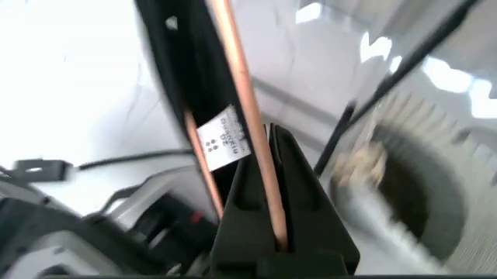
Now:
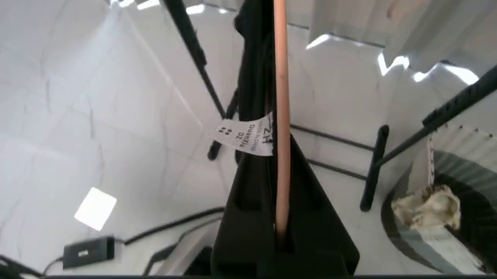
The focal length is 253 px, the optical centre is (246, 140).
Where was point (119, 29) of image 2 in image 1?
out of view
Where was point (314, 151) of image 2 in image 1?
[281, 114]
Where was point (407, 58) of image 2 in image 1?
[390, 41]
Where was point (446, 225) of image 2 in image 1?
[371, 176]
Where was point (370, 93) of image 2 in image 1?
[347, 68]
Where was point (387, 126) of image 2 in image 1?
[355, 103]
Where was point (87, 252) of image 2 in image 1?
[40, 168]
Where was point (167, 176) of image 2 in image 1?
[133, 112]
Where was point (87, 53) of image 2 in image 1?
out of view
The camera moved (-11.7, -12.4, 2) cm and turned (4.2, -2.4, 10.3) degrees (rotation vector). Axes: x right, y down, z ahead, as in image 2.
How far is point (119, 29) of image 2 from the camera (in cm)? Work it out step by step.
Same point in image 1: out of view, so can't triangulate
Depth: about 153.9 cm
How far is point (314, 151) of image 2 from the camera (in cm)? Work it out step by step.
Same point in image 1: (281, 114)
Lens distortion: small
Corrected for the turn = (281, 114) rotated by (-4.2, 2.4, -10.3) degrees = (288, 126)
Shift in x = 288 - 314 = -26 px
Pixels from centre = 288 - 246 = 42 px
Depth = (focal length * move right - pixels from centre * move ahead) / shift = (253 * (-11.7) - 42 * 2) / (-26) = (-2960.1 - 84) / (-26) = -3044.1 / (-26) = 117.1 cm
